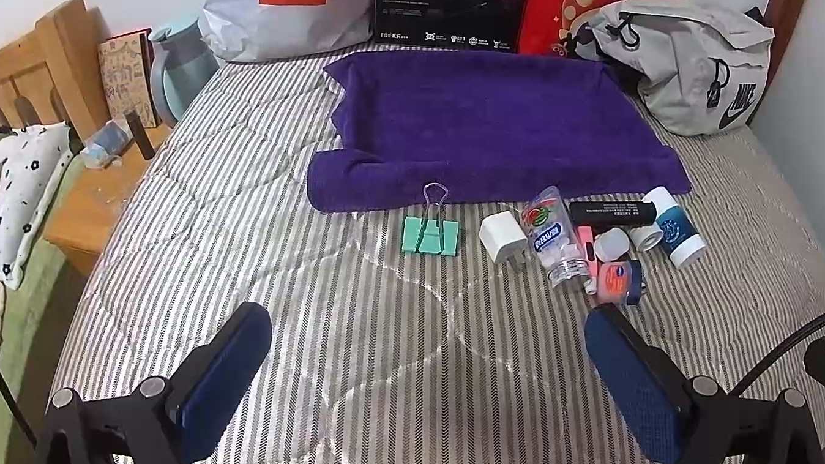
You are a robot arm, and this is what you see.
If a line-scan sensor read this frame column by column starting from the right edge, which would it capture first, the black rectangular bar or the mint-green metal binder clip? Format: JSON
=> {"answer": "the black rectangular bar"}
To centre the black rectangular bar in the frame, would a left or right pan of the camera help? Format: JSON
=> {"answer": "right"}
